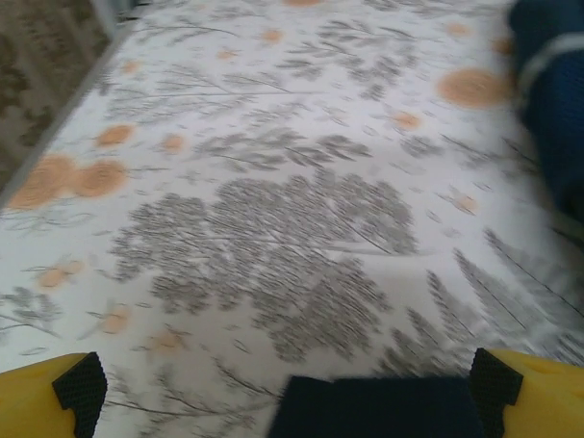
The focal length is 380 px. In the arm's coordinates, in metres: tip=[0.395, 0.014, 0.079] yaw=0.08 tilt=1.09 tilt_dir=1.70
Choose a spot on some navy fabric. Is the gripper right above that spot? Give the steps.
Navy fabric: pixel (552, 115)
Going straight down, the gripper lands at: (302, 416)
Error right in the picture ~ 0.125 m
Error up in the picture ~ 0.117 m
Picture right, in the arm's axes = (cos(yaw), sin(yaw)) = (cos(0.08), sin(0.08)) = (0.997, 0.080)
Picture up, in the arm's axes = (-sin(yaw), cos(yaw)) = (-0.080, 0.997)
Move = error right * picture right + error up * picture up = 0.125 * (0.997, 0.080) + 0.117 * (-0.080, 0.997) = (0.115, 0.127) m
New position = tip + move = (0.395, 0.014) + (0.115, 0.127) = (0.510, 0.141) m
Length of the move = sqrt(0.115**2 + 0.127**2) = 0.171 m
Lined up (within 0.02 m)? 0.171 >= 0.02, so no
